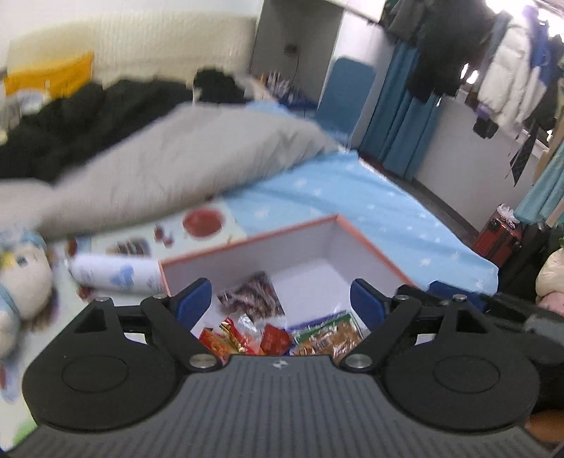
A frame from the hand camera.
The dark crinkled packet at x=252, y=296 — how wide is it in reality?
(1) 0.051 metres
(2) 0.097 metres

2

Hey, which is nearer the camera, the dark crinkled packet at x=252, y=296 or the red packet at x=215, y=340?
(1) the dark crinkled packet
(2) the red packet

2

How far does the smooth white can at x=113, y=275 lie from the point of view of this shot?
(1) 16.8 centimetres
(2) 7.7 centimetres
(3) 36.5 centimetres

3

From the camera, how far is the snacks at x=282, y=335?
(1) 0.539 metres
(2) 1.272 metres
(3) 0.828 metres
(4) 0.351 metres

4

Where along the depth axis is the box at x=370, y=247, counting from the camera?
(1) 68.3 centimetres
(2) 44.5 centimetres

2

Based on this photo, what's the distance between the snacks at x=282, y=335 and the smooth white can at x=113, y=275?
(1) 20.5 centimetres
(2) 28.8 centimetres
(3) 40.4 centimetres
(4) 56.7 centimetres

2

